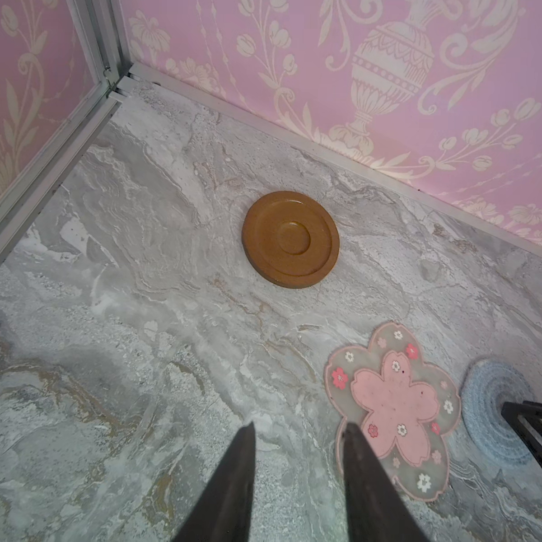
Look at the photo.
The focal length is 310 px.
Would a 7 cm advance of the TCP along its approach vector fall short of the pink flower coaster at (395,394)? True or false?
True.
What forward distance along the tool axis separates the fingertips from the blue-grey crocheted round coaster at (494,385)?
Around 19.2 cm to go.
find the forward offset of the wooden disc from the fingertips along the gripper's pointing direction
26.5 cm in the pointing direction.
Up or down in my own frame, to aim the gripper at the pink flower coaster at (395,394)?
You'd move down.
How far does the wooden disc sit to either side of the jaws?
Just about 0.7 cm left.
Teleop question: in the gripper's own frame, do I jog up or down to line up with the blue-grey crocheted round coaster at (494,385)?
Move down.
